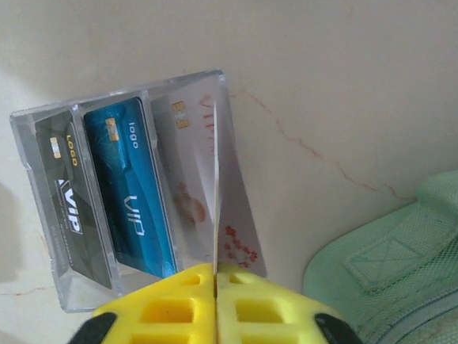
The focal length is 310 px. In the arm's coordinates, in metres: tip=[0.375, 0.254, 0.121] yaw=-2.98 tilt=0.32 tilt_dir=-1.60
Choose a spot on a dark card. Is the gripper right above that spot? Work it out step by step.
Dark card: at (67, 208)
Where the gripper would land: (208, 221)
Error right in the image ≈ -0.076 m
Error up in the image ≈ -0.001 m
Image right, in the arm's axes = (cos(yaw), sin(yaw)) = (cos(-2.98), sin(-2.98)) = (-0.987, -0.161)
Image up, in the arm's axes = (-sin(yaw), cos(yaw)) = (0.161, -0.987)
Move = error right × image right + error up × image up = -0.076 × (-0.987, -0.161) + (-0.001) × (0.161, -0.987) = (0.075, 0.013) m
New position = tip + move = (0.375, 0.254) + (0.075, 0.013) = (0.450, 0.267) m
Distance to move = √(0.075² + 0.013²) = 0.076 m
Lined up (within 0.02 m)? 0.076 ≥ 0.02, so no
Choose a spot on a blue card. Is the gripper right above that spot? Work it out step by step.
Blue card: at (130, 200)
Where the gripper would land: (208, 221)
Error right in the image ≈ -0.038 m
Error up in the image ≈ 0.008 m
Image right, in the arm's axes = (cos(yaw), sin(yaw)) = (cos(-2.98), sin(-2.98)) = (-0.987, -0.161)
Image up, in the arm's axes = (-sin(yaw), cos(yaw)) = (0.161, -0.987)
Move = error right × image right + error up × image up = -0.038 × (-0.987, -0.161) + 0.008 × (0.161, -0.987) = (0.039, -0.002) m
New position = tip + move = (0.375, 0.254) + (0.039, -0.002) = (0.414, 0.252) m
Distance to move = √(0.039² + (-0.002)²) = 0.039 m
Lined up (within 0.02 m)? 0.039 ≥ 0.02, so no
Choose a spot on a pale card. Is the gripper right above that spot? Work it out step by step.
Pale card: at (185, 185)
Where the gripper would land: (208, 221)
Error right in the image ≈ -0.010 m
Error up in the image ≈ 0.017 m
Image right, in the arm's axes = (cos(yaw), sin(yaw)) = (cos(-2.98), sin(-2.98)) = (-0.987, -0.161)
Image up, in the arm's axes = (-sin(yaw), cos(yaw)) = (0.161, -0.987)
Move = error right × image right + error up × image up = -0.010 × (-0.987, -0.161) + 0.017 × (0.161, -0.987) = (0.013, -0.015) m
New position = tip + move = (0.375, 0.254) + (0.013, -0.015) = (0.388, 0.239) m
Distance to move = √(0.013² + (-0.015)²) = 0.01985 m
Lined up (within 0.02 m)? 0.01985 < 0.02, so yes
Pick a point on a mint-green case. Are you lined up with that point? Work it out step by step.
Mint-green case: at (387, 254)
Where the gripper would land: (208, 221)
Error right in the image ≈ 0.093 m
Error up in the image ≈ -0.020 m
Image right, in the arm's axes = (cos(yaw), sin(yaw)) = (cos(-2.98), sin(-2.98)) = (-0.987, -0.161)
Image up, in the arm's axes = (-sin(yaw), cos(yaw)) = (0.161, -0.987)
Move = error right × image right + error up × image up = 0.093 × (-0.987, -0.161) + (-0.020) × (0.161, -0.987) = (-0.095, 0.005) m
New position = tip + move = (0.375, 0.254) + (-0.095, 0.005) = (0.280, 0.259) m
Distance to move = √((-0.095)² + 0.005²) = 0.095 m
Lined up (within 0.02 m)? 0.095 ≥ 0.02, so no
